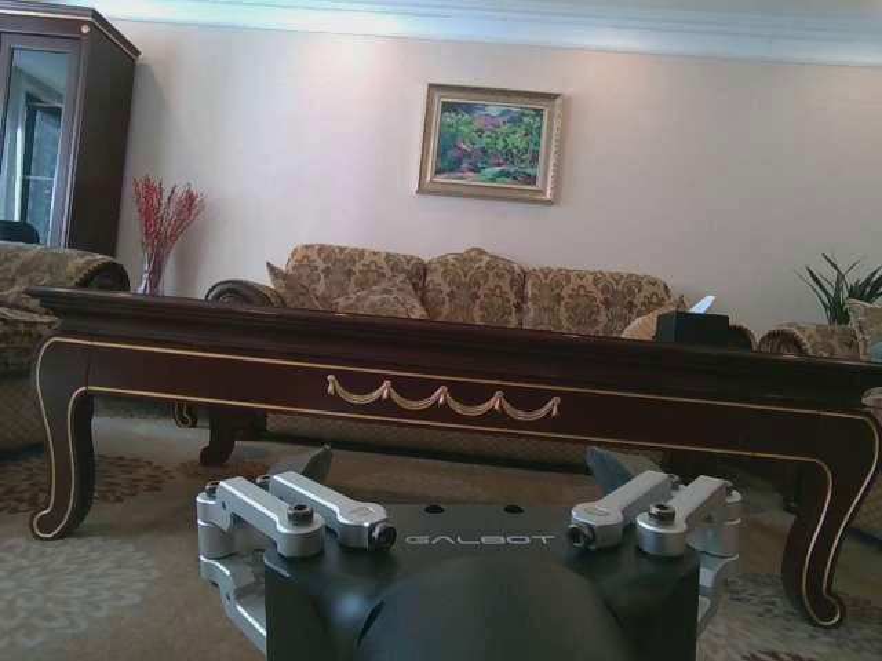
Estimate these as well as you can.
Does the framed painting seen at [491, 141] stretch wider than 0.32 meters?

Yep.

